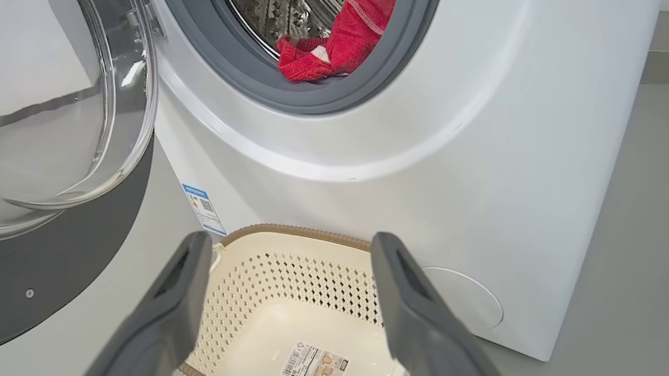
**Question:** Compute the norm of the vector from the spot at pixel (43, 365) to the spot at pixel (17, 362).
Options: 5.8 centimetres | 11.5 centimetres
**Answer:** 5.8 centimetres

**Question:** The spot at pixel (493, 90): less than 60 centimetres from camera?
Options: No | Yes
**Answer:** Yes

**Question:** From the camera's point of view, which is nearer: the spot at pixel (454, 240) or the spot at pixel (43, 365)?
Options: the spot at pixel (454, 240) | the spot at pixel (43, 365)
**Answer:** the spot at pixel (454, 240)

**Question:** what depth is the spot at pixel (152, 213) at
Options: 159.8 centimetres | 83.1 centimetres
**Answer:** 83.1 centimetres

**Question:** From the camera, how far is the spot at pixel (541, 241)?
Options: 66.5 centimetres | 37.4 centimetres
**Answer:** 37.4 centimetres

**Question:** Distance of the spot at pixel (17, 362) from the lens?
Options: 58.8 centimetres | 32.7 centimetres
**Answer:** 58.8 centimetres

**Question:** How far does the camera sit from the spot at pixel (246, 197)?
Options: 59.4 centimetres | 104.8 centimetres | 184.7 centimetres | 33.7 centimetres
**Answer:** 59.4 centimetres

